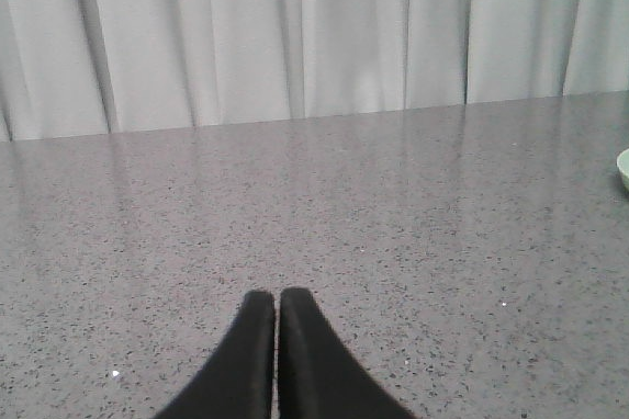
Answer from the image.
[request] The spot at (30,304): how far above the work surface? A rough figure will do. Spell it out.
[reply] Zero centimetres.
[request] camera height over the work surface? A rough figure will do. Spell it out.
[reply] Nineteen centimetres.
